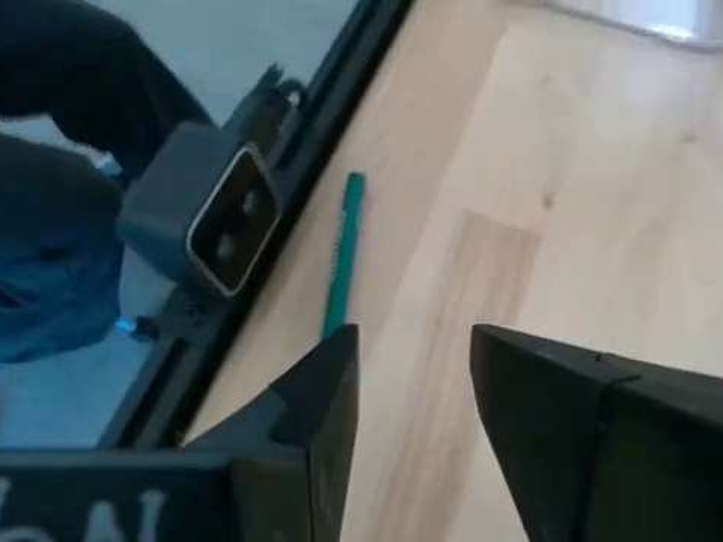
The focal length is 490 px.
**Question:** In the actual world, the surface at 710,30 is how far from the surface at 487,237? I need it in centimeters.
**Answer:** about 16.8 centimeters

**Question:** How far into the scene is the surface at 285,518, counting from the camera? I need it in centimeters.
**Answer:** about 4.6 centimeters

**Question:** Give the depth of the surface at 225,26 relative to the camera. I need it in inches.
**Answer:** about 35.9 inches

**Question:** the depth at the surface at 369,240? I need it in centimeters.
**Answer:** about 20.5 centimeters

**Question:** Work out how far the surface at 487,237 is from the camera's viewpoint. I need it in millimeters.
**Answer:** about 202 millimeters

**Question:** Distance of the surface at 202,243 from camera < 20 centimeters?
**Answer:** yep

